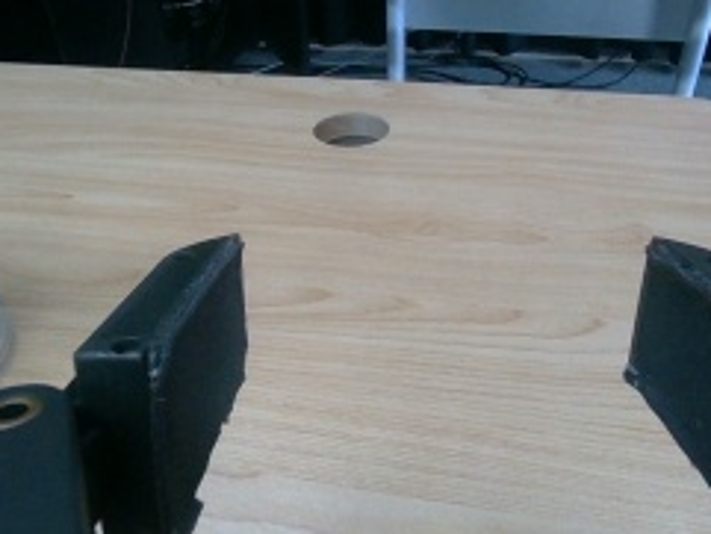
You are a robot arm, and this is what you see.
sensor-to-pixel <340, 387> distance: 24.6 cm
larger camera distance pixel <564, 107> or pixel <682, 231>: pixel <564, 107>
pixel <261, 326> camera depth: 27.6 cm
